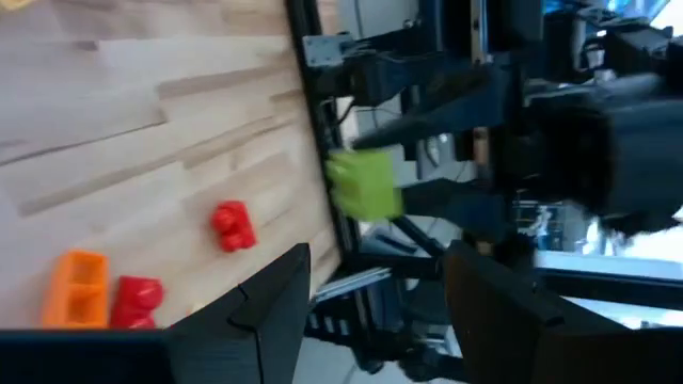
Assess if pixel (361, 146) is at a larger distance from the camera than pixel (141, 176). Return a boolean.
false
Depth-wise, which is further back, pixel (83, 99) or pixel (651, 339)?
It's pixel (83, 99).
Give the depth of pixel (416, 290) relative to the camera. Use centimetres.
About 147.8 cm.
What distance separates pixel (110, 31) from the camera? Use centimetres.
I'd estimate 33.2 cm.
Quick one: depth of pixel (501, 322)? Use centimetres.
Around 7.2 cm.
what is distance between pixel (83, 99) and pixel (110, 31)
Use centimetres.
The distance is about 7.5 cm.
